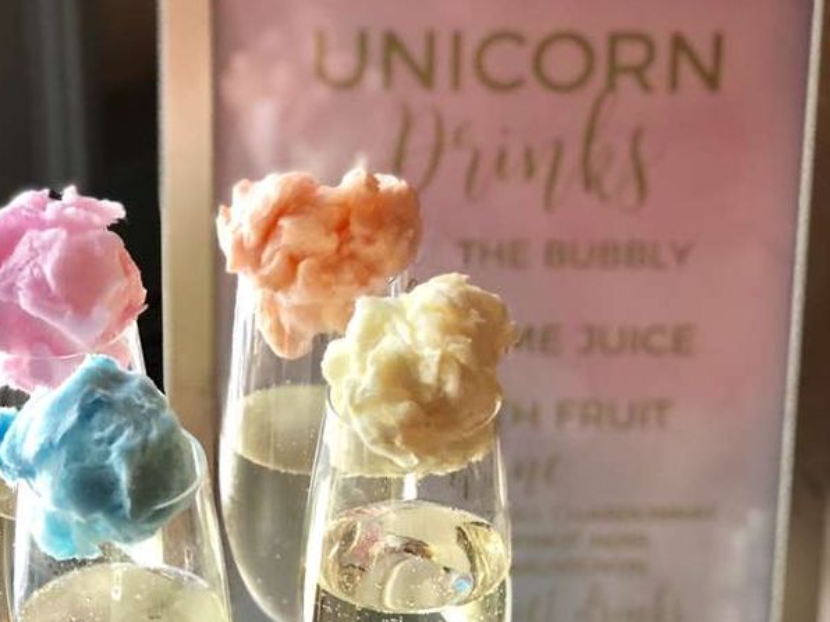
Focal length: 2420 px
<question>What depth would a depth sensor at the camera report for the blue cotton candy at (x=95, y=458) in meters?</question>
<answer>0.630 m</answer>
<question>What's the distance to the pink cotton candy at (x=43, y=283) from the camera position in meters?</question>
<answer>0.686 m</answer>
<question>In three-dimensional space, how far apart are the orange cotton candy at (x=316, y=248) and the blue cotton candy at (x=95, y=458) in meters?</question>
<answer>0.125 m</answer>
